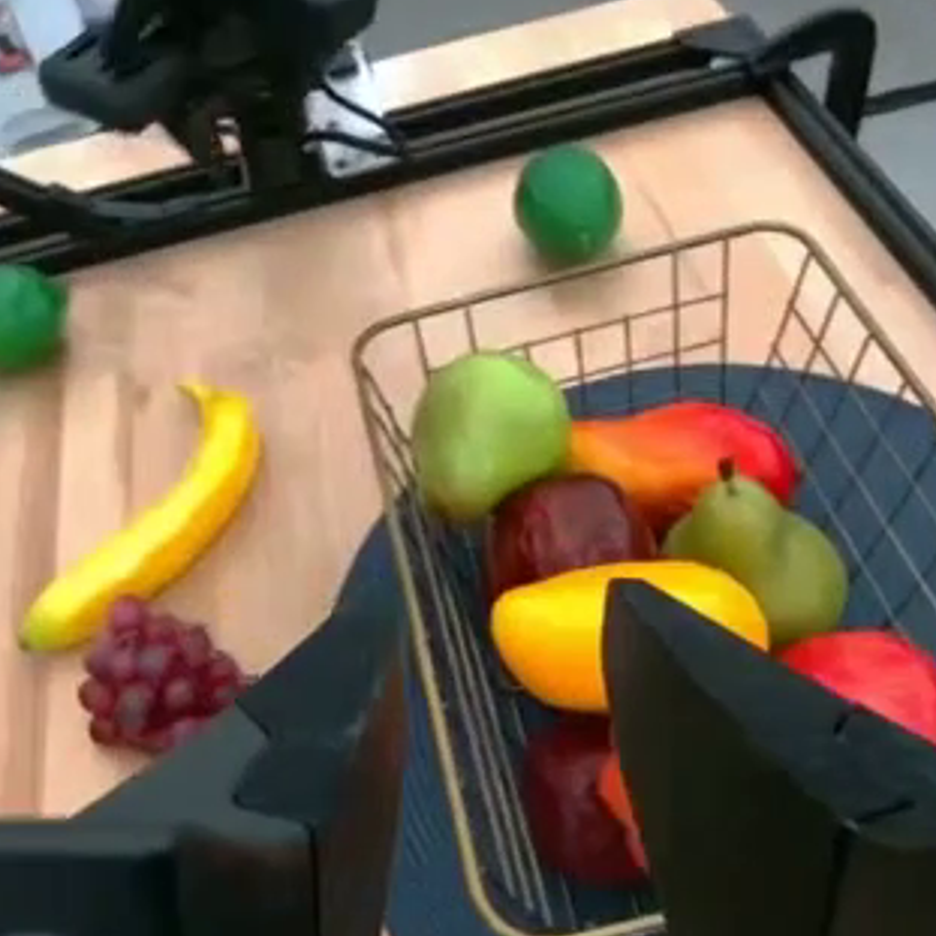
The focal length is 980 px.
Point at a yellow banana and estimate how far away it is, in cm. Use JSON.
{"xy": [145, 555], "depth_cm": 51.5}
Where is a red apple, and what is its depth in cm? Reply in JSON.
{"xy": [567, 525], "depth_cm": 42.7}
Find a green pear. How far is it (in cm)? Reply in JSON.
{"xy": [495, 416], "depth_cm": 43.7}
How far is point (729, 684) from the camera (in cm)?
7.7
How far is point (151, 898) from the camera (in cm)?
3.5
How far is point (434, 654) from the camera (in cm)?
48.3
